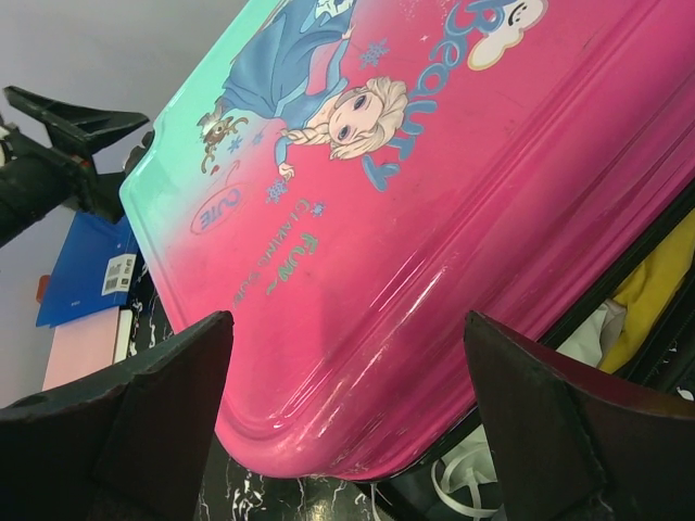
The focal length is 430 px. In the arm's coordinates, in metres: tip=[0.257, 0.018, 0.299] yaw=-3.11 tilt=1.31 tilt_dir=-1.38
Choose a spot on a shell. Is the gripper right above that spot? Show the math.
Shell: at (433, 217)
Where the gripper would land: (404, 344)
Error right in the picture ≈ 0.020 m
Error up in the picture ≈ 0.054 m
Picture right, in the arm's axes = (cos(yaw), sin(yaw)) = (cos(-3.11), sin(-3.11)) = (-1.000, -0.032)
Picture up, in the arm's axes = (-sin(yaw), cos(yaw)) = (0.032, -1.000)
Move = error right × picture right + error up × picture up = 0.020 × (-1.000, -0.032) + 0.054 × (0.032, -1.000) = (-0.018, -0.055) m
New position = tip + move = (0.257, 0.018) + (-0.018, -0.055) = (0.239, -0.037) m
Length of the move = √((-0.018)² + (-0.055)²) = 0.058 m
Lined up (within 0.02 m)? 0.058 ≥ 0.02, so no
